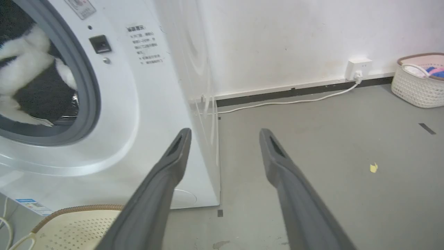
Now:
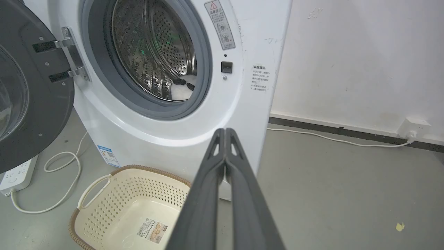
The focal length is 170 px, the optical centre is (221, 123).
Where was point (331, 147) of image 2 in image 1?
[289, 110]
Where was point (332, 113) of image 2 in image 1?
[280, 76]
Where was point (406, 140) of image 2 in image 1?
[354, 82]
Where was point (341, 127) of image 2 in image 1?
[293, 88]
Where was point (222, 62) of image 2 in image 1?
[92, 39]
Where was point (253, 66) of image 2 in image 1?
[127, 30]
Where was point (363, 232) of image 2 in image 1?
[342, 187]
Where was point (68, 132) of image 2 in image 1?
out of view
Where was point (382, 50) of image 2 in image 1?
out of view
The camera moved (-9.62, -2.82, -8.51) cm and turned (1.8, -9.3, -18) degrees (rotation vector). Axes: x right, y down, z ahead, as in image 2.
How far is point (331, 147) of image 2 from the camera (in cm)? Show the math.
Match in image 1: (289, 110)
Lens distortion: small
With the camera's turn undone = (289, 110) rotated by (-1.8, 9.3, 18) degrees = (323, 142)
Parallax in x = 323 - 331 = -8 px, too small to triangulate
Depth by eye ≈ 82.3 cm
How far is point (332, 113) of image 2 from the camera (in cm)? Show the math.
Match in image 1: (280, 76)
Lens distortion: small
With the camera's turn undone = (280, 76) rotated by (-1.8, 9.3, 18) degrees = (324, 105)
Parallax in x = 324 - 332 = -8 px, too small to triangulate
Depth by eye ≈ 83.8 cm
